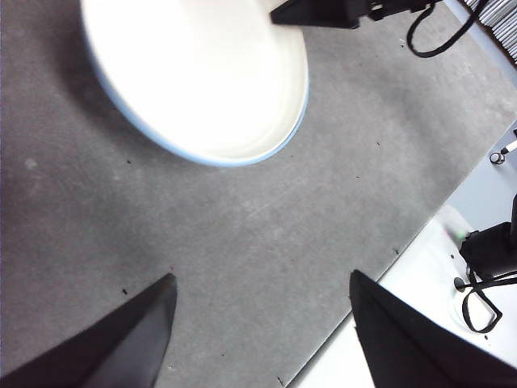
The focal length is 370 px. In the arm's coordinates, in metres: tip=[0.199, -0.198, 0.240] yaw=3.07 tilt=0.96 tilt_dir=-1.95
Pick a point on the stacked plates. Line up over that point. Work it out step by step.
Stacked plates: at (203, 73)
Spot straight below the gripper: (160, 361)
Error right in the picture ≈ -0.010 m, after correcting for the viewing angle (in raw pixels, the point is right of the landing spot)
Error up in the picture ≈ 0.223 m
Picture right, in the arm's axes = (cos(yaw), sin(yaw)) = (cos(3.07), sin(3.07)) = (-0.997, 0.072)
Picture up, in the arm's axes = (-sin(yaw), cos(yaw)) = (-0.072, -0.997)
Move = error right × picture right + error up × picture up = -0.010 × (-0.997, 0.072) + 0.223 × (-0.072, -0.997) = (-0.006, -0.223) m
New position = tip + move = (0.199, -0.198) + (-0.006, -0.223) = (0.193, -0.421) m
Distance to move = √((-0.006)² + (-0.223)²) = 0.223 m
Lined up to begin with (within 0.02 m)? 0.223 ≥ 0.02, so no
